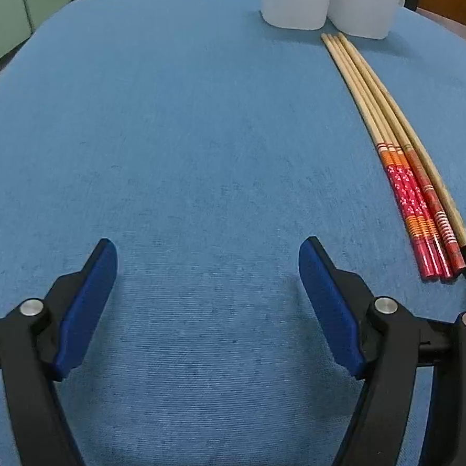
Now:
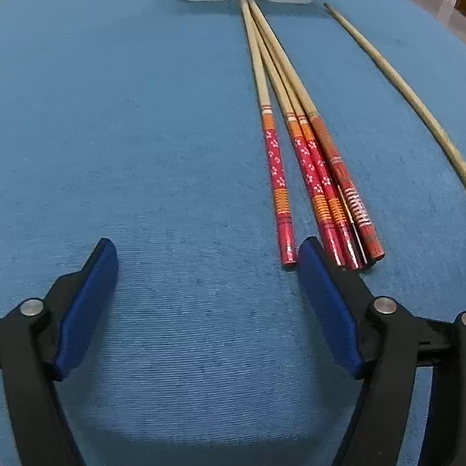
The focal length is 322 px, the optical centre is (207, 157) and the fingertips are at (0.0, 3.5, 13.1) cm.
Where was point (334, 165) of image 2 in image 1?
[427, 191]
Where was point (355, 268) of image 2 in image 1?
[442, 278]
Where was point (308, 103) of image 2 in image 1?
[405, 135]
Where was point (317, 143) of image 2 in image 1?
[413, 172]
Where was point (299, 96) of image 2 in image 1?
[395, 128]
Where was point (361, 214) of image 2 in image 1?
[450, 233]
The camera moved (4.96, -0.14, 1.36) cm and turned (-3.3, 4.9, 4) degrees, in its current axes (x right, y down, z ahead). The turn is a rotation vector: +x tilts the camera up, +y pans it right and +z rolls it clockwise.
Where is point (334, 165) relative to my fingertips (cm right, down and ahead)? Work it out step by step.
In image 1: (427, 191)
Lens distortion: too large to triangulate
Depth by eye ≈ 14.3 cm
Right of the camera ≈ 5.9 cm
Down from the camera ≈ 0.4 cm
From the fingertips = (right, down, depth) - fingertips = (5.9, 0.4, 14.3) - (0.0, 3.5, 13.1) = (5.9, -3.1, 1.2) cm
Would closing now pinch that exact spot? no
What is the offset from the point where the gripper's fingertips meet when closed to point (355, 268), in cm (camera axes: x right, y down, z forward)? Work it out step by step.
In image 1: (442, 278)
Lens distortion: too large to triangulate
Depth by eye ≈ 11.6 cm
Right of the camera ≈ 6.0 cm
Down from the camera ≈ 4.5 cm
From the fingertips = (right, down, depth) - fingertips = (6.0, 4.5, 11.6) - (0.0, 3.5, 13.1) = (6.0, 1.0, -1.5) cm
Would closing now pinch that exact spot? no
